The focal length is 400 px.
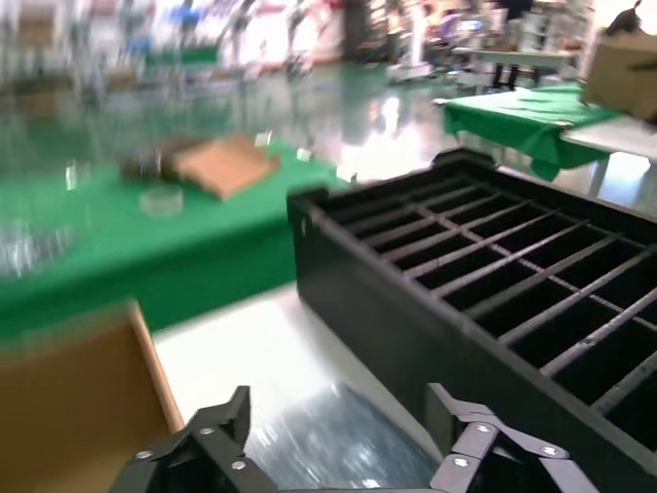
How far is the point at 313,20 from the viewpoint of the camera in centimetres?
692.1

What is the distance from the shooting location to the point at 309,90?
19.840 feet

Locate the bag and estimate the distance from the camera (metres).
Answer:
[339, 447], 0.388 metres

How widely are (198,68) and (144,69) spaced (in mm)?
791

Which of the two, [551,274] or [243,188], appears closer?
[551,274]

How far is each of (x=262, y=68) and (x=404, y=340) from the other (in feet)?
23.549

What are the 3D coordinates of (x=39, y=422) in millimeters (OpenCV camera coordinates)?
(-229, 143, 319)

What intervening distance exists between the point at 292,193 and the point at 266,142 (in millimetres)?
894

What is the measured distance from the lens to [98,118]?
503.8 cm

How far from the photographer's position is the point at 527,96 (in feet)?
6.212

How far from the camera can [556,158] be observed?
146.9cm

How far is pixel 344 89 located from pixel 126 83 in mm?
3179

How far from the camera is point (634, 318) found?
35.4cm

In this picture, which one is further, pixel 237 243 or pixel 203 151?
pixel 203 151

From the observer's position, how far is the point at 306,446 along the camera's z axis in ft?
1.278

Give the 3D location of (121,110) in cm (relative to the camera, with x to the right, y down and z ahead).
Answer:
(-276.8, -181.9, 542.1)

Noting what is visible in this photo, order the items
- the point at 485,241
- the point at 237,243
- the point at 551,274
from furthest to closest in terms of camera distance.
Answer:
the point at 237,243
the point at 485,241
the point at 551,274

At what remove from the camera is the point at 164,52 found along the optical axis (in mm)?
5897
